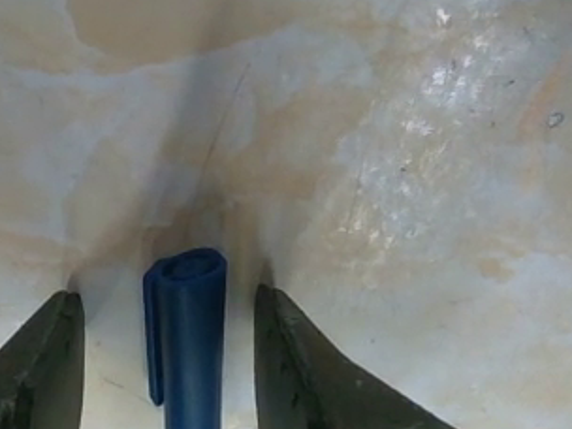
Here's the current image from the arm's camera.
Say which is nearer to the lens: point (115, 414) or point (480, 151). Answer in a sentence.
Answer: Of the two, point (115, 414) and point (480, 151), the one nearest the camera is point (480, 151).
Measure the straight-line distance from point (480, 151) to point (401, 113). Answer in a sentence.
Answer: The direct distance between point (480, 151) and point (401, 113) works out to 1.6 cm.
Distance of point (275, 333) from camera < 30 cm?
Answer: Yes
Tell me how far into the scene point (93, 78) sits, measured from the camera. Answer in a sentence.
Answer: The depth of point (93, 78) is 12.8 cm.
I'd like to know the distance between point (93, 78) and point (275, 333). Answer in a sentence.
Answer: Point (93, 78) and point (275, 333) sit about 5.0 cm from each other.
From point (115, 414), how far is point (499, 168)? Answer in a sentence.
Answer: The distance of point (115, 414) from point (499, 168) is about 8.8 cm.
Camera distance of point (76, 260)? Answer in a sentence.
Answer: Seen from the camera, point (76, 260) lies at a depth of 14.4 cm.
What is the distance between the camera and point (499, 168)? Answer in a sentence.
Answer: The estimated depth of point (499, 168) from the camera is 14.3 cm.
